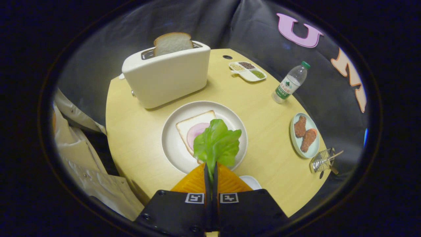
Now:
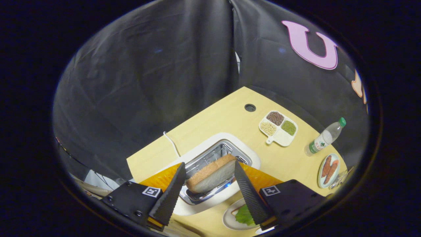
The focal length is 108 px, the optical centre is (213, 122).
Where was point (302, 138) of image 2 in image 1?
[269, 86]
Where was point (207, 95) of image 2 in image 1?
hidden
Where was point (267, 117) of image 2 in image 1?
[239, 62]
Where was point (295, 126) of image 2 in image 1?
[264, 76]
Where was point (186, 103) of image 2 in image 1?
hidden
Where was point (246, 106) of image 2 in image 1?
[224, 56]
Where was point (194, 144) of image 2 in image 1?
hidden
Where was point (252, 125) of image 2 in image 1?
[224, 64]
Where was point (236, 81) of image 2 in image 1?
[225, 44]
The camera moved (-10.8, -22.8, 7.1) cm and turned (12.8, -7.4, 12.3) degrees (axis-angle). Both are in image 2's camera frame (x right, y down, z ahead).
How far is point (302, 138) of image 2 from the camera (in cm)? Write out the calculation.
In image 1: (269, 86)
Lens distortion: too large to triangulate
Depth ≈ 34.1 cm
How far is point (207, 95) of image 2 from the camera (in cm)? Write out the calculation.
In image 1: hidden, so can't triangulate
Depth ≈ 71.4 cm
